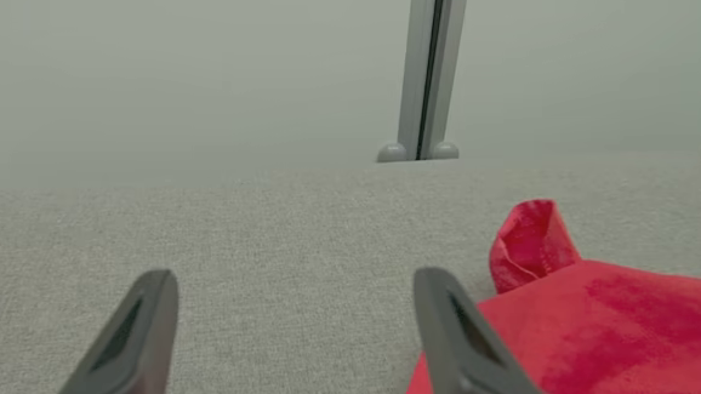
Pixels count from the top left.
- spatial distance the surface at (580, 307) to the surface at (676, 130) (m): 0.772
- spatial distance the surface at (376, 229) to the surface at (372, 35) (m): 0.438
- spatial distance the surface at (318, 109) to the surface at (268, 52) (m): 0.097
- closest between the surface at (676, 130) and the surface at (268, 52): surface at (268, 52)
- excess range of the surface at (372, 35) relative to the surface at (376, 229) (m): 0.380
